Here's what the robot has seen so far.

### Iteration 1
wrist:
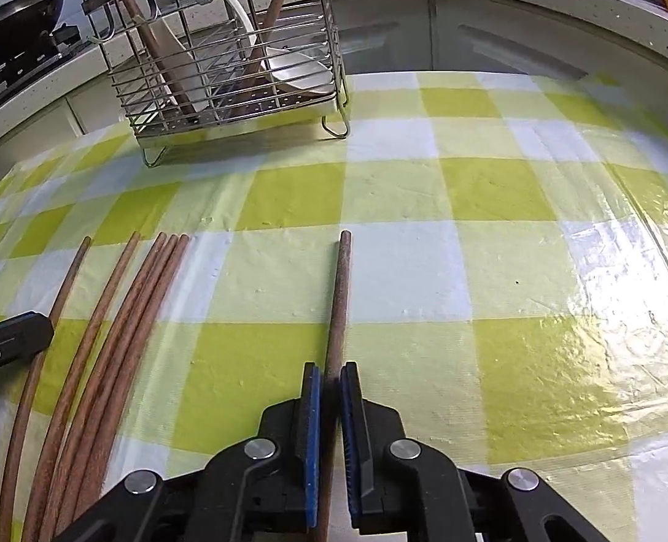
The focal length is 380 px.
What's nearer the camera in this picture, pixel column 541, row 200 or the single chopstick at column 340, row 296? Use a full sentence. Of pixel column 541, row 200 and the single chopstick at column 340, row 296, the one in front from the camera's view is the single chopstick at column 340, row 296.
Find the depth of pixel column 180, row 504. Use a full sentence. Pixel column 180, row 504 lies at roughly 63 mm from the camera.
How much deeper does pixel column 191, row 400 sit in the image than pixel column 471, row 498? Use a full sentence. Measured from the camera, pixel column 191, row 400 sits behind pixel column 471, row 498 by 72 mm.
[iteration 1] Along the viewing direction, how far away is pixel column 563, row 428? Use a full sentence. The z-distance from the camera to pixel column 563, row 428 is 108 mm.

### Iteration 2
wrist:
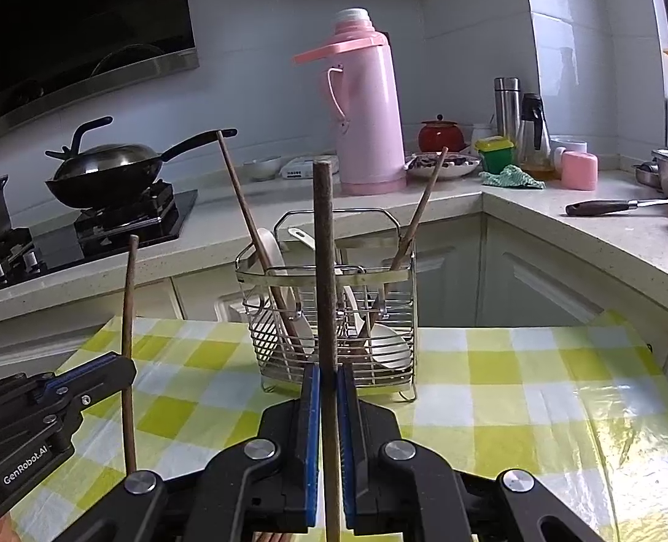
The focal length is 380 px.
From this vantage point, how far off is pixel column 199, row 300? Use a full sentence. From the lens, pixel column 199, row 300 is about 638 mm away.
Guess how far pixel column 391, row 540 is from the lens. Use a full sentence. The depth of pixel column 391, row 540 is 223 mm.
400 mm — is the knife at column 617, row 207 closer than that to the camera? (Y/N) N
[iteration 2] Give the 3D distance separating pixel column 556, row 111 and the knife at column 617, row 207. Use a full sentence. Measured point to point, pixel column 556, row 111 and the knife at column 617, row 207 are 394 mm apart.

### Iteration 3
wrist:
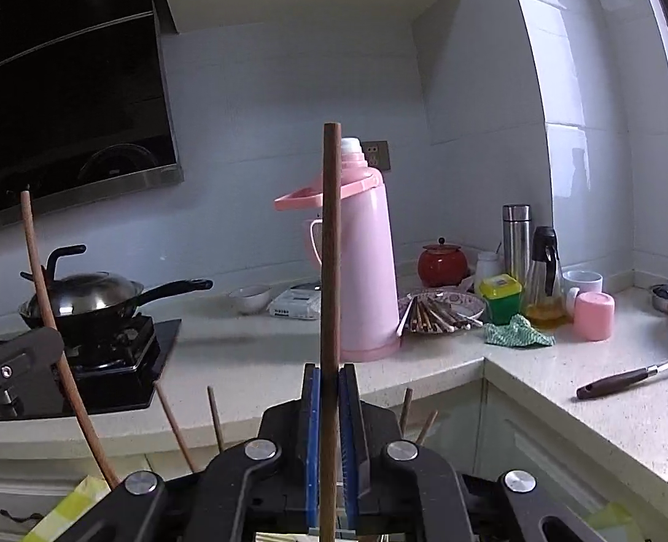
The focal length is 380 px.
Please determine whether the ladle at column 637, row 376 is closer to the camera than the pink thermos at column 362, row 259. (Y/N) Y
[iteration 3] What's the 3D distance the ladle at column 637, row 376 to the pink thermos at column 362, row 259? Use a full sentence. The Euclidean distance from the ladle at column 637, row 376 to the pink thermos at column 362, row 259 measures 473 mm.
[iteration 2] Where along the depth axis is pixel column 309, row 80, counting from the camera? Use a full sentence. Pixel column 309, row 80 lies at roughly 1073 mm from the camera.

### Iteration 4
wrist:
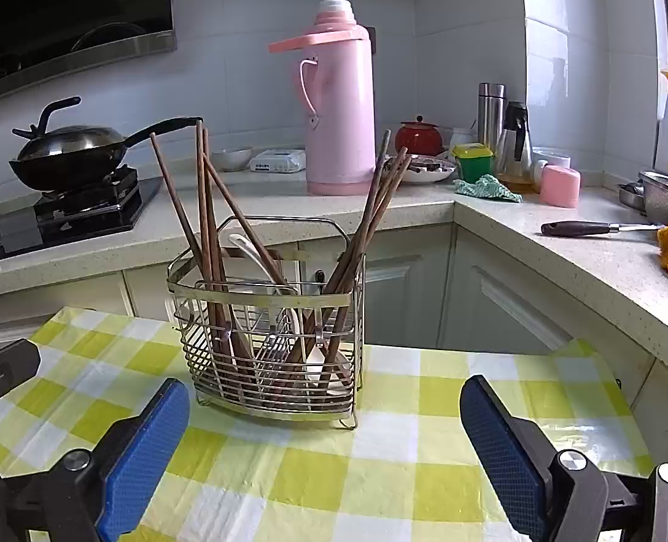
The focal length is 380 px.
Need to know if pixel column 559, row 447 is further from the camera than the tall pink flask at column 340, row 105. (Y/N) N
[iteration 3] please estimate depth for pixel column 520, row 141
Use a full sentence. Pixel column 520, row 141 sits 732 mm from the camera.
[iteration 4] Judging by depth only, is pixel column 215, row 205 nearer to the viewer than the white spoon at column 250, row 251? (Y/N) N
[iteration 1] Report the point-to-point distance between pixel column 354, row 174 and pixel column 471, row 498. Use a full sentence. The real-world distance between pixel column 354, row 174 and pixel column 471, row 498 is approximately 186 mm.
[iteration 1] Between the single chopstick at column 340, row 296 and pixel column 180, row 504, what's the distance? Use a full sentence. Taking depth into account, the single chopstick at column 340, row 296 and pixel column 180, row 504 are 109 mm apart.
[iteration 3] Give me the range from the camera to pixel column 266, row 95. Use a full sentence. The camera's distance to pixel column 266, row 95 comes out to 1002 mm.
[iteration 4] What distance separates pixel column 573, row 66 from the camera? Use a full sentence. The camera sees pixel column 573, row 66 at a depth of 705 mm.
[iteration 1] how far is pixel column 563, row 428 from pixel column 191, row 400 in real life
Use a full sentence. The vector from pixel column 191, row 400 to pixel column 563, row 428 has a length of 142 mm.
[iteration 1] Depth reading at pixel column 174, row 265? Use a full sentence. The distance between the lens and pixel column 174, row 265 is 186 mm.
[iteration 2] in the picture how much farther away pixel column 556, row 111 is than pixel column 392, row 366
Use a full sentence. The camera's distance to pixel column 556, row 111 is greater than its distance to pixel column 392, row 366 by 390 mm.
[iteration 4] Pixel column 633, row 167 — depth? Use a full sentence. Pixel column 633, row 167 is at a depth of 748 mm.
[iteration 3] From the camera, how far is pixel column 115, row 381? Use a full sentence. Pixel column 115, row 381 appears at a camera distance of 630 mm.
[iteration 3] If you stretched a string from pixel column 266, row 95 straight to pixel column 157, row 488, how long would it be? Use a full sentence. The straight-line distance between pixel column 266, row 95 and pixel column 157, row 488 is 1102 mm.
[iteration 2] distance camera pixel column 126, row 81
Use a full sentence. Judging by eye, pixel column 126, row 81 is 866 mm from the camera.
